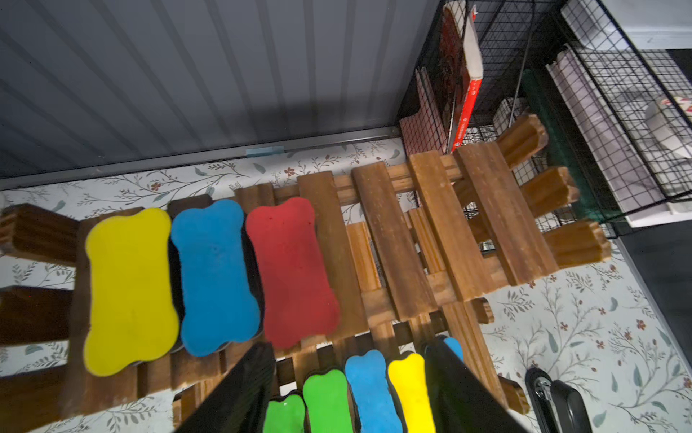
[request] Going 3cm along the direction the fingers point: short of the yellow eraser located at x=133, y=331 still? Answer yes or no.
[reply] No
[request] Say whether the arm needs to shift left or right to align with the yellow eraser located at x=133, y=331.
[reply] Left
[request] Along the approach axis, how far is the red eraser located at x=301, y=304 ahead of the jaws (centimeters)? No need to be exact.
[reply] ~2cm
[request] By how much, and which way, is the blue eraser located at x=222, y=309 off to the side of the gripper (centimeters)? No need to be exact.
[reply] 6cm left
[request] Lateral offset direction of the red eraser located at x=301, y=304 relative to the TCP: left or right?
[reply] Left
